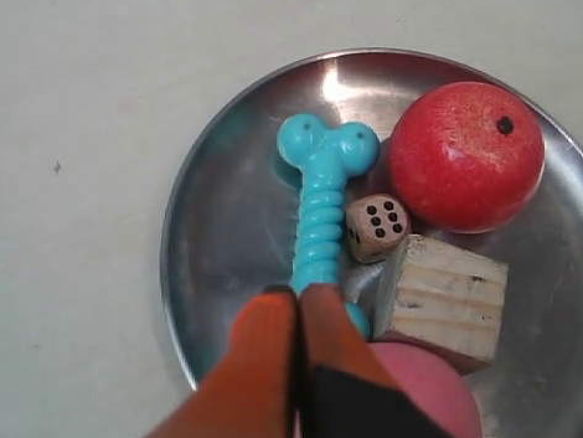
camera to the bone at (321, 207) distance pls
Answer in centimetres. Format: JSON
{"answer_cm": 32.2}

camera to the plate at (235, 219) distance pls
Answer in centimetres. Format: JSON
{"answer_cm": 33.5}

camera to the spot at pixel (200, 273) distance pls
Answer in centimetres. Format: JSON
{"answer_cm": 31.9}

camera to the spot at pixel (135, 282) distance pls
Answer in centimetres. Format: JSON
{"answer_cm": 32.1}

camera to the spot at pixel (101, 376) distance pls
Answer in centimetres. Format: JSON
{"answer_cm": 30.2}

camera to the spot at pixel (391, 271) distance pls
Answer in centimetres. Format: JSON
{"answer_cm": 30.8}

